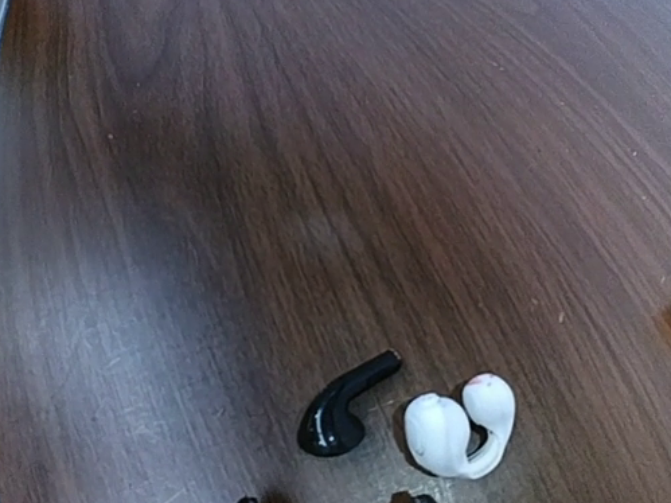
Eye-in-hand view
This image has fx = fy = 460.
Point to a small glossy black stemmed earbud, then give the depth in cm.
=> (327, 418), 10 cm
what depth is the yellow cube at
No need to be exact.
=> yellow cube not visible
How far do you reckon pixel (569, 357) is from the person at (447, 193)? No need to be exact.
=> no person in view
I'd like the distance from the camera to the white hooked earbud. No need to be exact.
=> 10 cm
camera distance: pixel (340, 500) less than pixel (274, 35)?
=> yes
